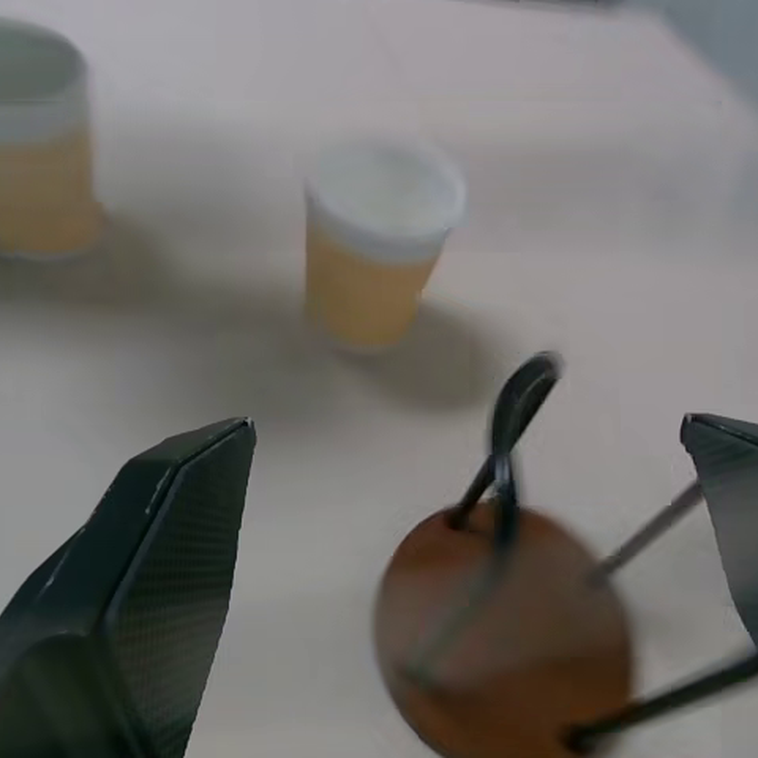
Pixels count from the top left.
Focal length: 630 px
(1) how wide the cup @ (x=384, y=201) is in cm? No need to be exact. Leave out the unit.
Solution: 6
(2) Tell me how long the cup @ (x=384, y=201) is, end to end. (in cm) No need to be exact. Leave out the unit.
Solution: 10
